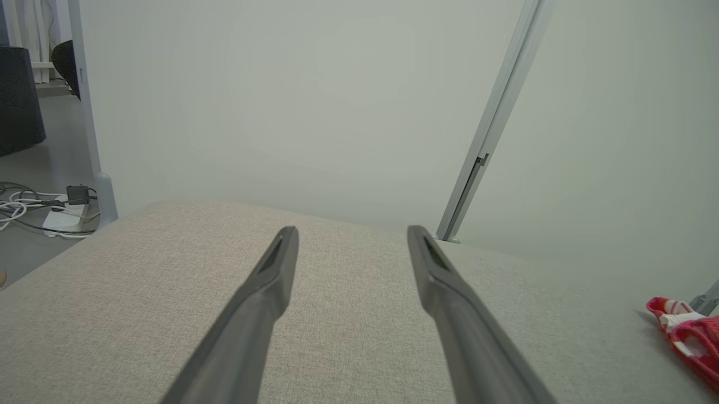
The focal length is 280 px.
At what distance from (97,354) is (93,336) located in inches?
0.81

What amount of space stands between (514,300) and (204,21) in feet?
2.657

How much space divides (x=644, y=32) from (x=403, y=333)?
0.898m

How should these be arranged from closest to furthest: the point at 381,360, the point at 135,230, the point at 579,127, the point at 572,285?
the point at 381,360 → the point at 135,230 → the point at 572,285 → the point at 579,127

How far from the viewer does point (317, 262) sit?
0.358 m

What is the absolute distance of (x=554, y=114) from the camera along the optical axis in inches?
27.02

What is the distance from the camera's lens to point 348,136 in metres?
0.702

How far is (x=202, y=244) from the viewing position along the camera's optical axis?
13.90 inches

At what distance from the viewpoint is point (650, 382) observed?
0.953 ft

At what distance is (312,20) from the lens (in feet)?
1.953

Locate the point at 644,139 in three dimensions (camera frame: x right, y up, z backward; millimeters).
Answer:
(770, 201, -700)

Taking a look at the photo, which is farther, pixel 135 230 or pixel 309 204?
pixel 309 204

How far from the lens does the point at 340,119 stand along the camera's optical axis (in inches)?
26.95

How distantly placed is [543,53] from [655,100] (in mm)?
341

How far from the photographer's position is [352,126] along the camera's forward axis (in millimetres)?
693

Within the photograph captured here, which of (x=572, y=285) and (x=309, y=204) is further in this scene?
(x=309, y=204)

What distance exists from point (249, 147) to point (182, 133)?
0.555ft

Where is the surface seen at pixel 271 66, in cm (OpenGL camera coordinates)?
(-20.3, 34.4, -63.3)

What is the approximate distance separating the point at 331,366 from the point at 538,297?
32.7 centimetres

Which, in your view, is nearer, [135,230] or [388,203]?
[135,230]

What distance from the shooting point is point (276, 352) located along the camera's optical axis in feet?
0.776

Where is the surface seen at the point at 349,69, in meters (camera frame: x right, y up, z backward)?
(-0.022, 0.338, -0.638)

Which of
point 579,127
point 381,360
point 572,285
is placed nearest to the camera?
point 381,360
